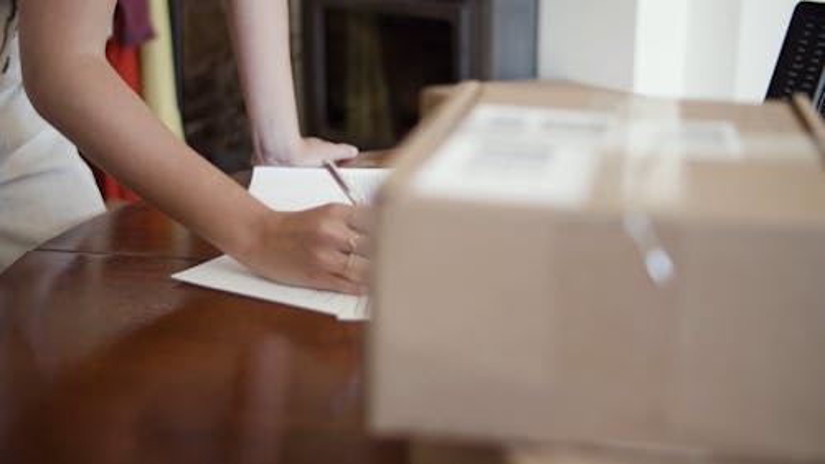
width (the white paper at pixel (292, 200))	19.6 cm
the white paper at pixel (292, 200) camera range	234.4 cm
